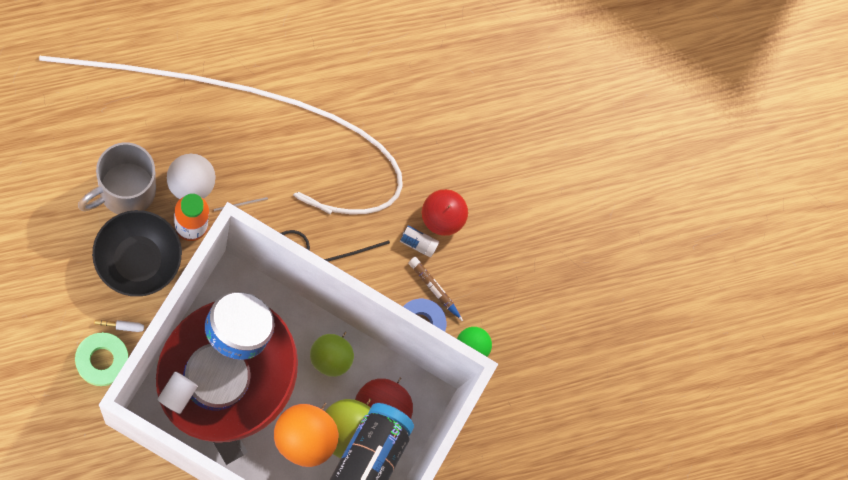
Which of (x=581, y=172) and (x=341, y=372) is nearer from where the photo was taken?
(x=341, y=372)

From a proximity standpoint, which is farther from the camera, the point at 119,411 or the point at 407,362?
the point at 407,362

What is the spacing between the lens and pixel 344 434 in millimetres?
2186

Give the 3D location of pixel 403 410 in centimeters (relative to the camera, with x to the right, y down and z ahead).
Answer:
(-2.7, 22.8, 226.3)

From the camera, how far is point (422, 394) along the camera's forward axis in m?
2.345

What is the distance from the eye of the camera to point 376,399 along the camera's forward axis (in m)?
2.257

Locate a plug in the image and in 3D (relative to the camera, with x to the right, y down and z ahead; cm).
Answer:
[122,325], at (-40.9, 11.6, 229.6)

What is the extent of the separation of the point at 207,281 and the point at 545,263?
47.9cm

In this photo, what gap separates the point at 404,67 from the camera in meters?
2.446

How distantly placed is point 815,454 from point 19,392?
1.115 m

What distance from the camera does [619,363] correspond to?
7.869ft

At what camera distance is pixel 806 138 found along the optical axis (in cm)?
251.3

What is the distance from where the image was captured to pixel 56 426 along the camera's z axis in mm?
2267

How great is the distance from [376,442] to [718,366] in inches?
22.33

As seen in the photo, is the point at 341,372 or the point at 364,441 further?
the point at 341,372

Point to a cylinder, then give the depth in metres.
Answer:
(177,392), 2.149 metres

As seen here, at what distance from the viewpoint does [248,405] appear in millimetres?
2221

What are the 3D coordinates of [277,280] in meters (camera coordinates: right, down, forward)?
(-0.203, 0.056, 2.343)

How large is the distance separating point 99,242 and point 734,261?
906 millimetres
